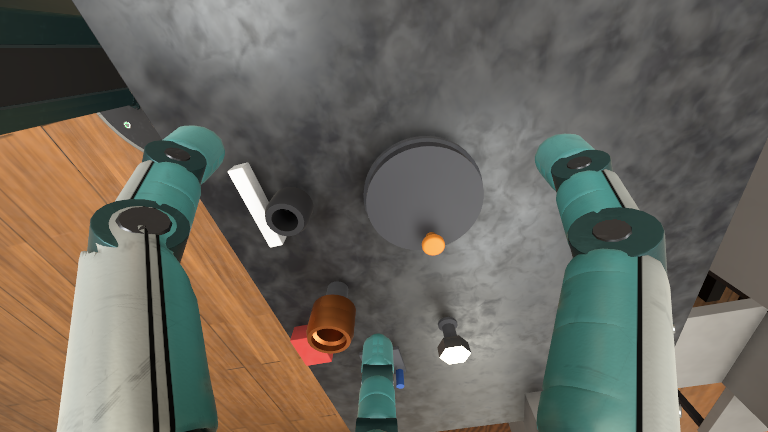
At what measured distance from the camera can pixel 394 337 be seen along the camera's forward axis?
2.077ft

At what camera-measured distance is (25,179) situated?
4.001ft

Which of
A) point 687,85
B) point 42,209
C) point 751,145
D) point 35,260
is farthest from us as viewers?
point 35,260

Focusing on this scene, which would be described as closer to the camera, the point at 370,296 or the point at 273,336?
the point at 370,296

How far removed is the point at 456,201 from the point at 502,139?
11.1 cm

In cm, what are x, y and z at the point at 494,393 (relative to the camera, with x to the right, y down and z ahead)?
(29.3, 47.0, 75.5)

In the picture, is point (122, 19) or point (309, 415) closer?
point (122, 19)

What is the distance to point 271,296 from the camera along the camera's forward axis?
56.4 centimetres

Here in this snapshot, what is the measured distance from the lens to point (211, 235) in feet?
4.519

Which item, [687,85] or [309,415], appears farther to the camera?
[309,415]

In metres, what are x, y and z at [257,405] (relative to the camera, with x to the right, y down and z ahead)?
(-0.965, 1.446, 2.175)

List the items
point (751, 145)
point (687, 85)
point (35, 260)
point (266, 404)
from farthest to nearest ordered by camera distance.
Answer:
point (266, 404) > point (35, 260) > point (751, 145) > point (687, 85)

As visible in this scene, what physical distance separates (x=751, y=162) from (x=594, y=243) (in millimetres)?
631

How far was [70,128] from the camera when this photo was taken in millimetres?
1114

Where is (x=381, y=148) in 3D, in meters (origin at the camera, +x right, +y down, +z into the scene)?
(-0.004, -0.098, 0.415)

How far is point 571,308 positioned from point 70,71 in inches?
37.38

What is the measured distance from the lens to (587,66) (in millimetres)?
364

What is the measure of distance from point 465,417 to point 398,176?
0.793m

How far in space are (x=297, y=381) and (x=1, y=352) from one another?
185.7 cm

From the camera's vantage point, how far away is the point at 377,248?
1.664 feet

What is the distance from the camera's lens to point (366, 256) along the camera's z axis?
51.6 cm

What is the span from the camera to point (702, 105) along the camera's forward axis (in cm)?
39.0

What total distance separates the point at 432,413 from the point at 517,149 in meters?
0.763
